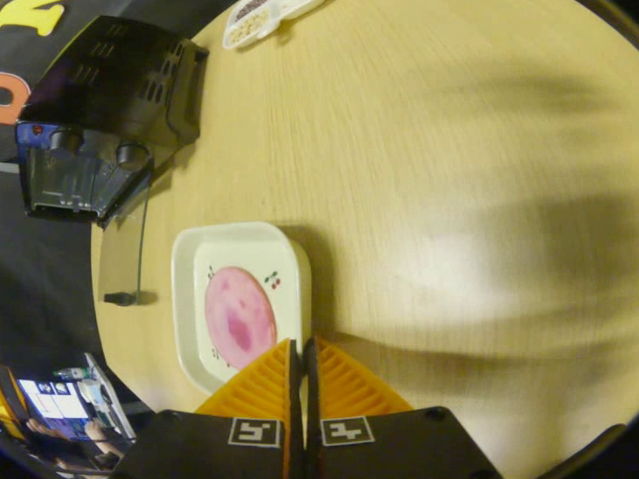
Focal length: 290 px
The depth of the spot at pixel (309, 108) is 18 centimetres.
In the real scene, the spot at pixel (65, 281) and the square plate located at (239, 244) are separated by 135 centimetres, point to point.
Along the camera's viewing axis, the square plate located at (239, 244) is 19 centimetres out.
The distance between the lens and the spot at pixel (313, 347) is 13 centimetres.
Relative to the camera, the spot at pixel (65, 281) sits at a depth of 89 centimetres.
Seen from the camera, the spot at pixel (207, 285) lies at a depth of 21 centimetres.
Of the spot at pixel (348, 226) and the spot at pixel (237, 419), the one sitting further away is the spot at pixel (348, 226).
